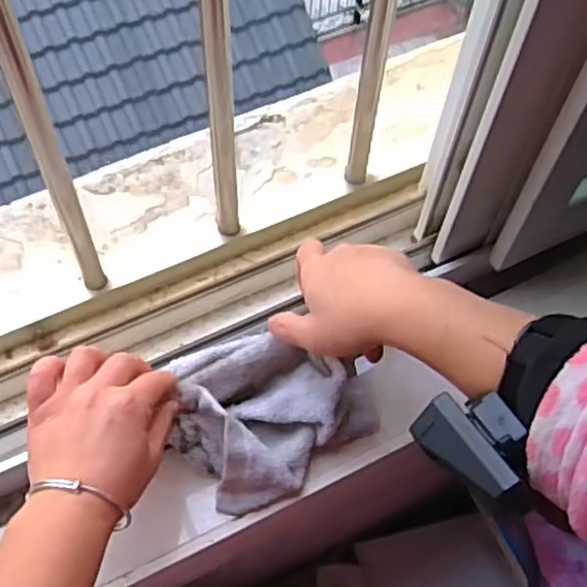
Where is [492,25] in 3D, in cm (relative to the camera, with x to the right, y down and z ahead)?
(11.5, -15.1, 44.2)

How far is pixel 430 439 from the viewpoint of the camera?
0.36 meters

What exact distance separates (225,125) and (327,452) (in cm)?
25.4

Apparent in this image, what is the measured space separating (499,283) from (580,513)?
1.052 ft

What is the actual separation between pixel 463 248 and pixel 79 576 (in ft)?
1.29

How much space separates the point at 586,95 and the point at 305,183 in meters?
0.29

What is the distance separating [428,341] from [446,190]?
0.620ft

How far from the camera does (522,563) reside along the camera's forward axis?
68.4 centimetres

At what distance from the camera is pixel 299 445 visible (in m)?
0.50

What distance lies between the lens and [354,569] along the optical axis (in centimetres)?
74.8

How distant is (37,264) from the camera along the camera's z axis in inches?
24.68

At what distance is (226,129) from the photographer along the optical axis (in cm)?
54.0

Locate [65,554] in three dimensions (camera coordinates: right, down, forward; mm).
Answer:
(-121, 139, 342)

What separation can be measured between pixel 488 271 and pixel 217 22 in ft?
0.96

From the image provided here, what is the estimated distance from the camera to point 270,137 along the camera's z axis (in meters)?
0.73

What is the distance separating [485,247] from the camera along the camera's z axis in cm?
58.9

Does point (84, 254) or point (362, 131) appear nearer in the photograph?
point (84, 254)

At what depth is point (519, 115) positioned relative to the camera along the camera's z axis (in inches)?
19.25

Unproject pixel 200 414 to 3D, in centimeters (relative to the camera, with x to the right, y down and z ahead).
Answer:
(-7.0, 9.2, 50.4)
